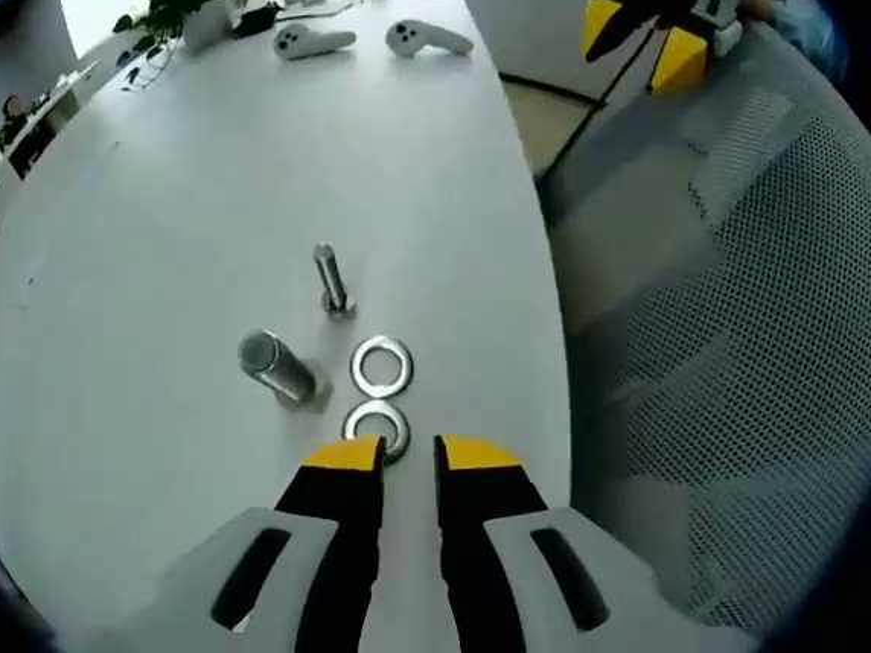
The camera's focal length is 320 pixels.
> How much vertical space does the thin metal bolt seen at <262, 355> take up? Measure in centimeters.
6.9
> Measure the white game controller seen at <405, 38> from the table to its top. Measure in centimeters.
4.9
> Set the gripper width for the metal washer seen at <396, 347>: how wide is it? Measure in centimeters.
3.4
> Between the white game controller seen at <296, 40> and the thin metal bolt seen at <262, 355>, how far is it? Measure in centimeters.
50.6
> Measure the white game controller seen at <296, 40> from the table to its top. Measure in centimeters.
5.1
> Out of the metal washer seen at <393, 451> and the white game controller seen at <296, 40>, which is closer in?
metal washer
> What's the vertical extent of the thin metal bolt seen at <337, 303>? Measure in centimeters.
6.2
